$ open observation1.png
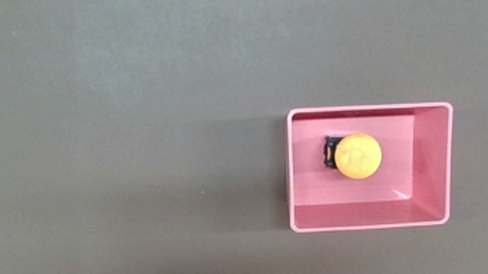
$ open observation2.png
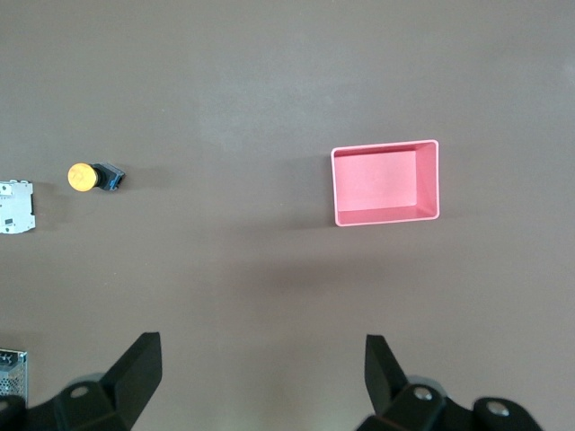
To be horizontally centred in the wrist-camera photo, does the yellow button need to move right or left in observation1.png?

Left

